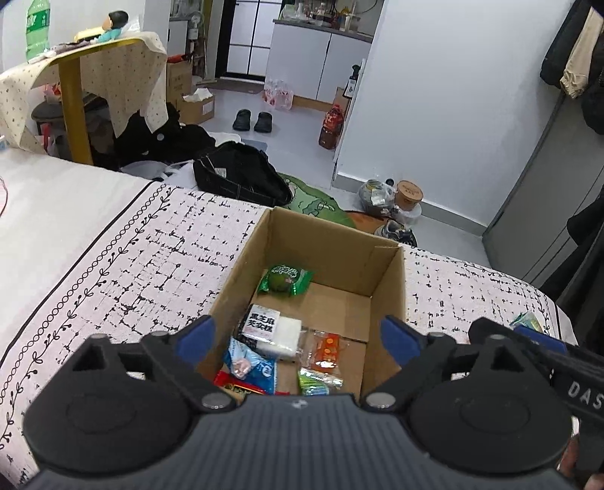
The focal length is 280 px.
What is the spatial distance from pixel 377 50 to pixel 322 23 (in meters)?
1.336

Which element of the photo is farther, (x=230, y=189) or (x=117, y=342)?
(x=230, y=189)

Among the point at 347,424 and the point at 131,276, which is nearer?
the point at 347,424

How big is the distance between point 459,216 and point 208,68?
2811 mm

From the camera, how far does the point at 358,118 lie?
116.6cm

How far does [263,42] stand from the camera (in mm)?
2271

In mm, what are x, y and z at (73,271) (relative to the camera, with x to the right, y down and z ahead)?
(-312, 28, 296)

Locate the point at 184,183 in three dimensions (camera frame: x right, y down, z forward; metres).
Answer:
(-0.424, -0.251, 0.961)

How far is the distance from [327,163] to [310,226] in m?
1.343

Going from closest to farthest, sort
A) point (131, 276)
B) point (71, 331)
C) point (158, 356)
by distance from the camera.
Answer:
point (158, 356), point (71, 331), point (131, 276)

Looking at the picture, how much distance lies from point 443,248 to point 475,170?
0.436 m

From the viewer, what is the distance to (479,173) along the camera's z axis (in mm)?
1159

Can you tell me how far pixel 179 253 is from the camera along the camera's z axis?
35.8cm

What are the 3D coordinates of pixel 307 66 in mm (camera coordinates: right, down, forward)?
(69, -1562, 1997)

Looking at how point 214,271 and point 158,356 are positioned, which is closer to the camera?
point 158,356

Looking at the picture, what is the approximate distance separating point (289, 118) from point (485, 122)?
1.405m

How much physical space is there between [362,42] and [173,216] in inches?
87.74

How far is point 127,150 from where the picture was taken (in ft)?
3.519

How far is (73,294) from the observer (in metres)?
0.273

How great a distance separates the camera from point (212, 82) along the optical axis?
8.142ft

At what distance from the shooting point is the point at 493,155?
3.505ft

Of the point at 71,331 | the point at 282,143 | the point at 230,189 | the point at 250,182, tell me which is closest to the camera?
the point at 71,331

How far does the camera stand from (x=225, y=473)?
0.122ft
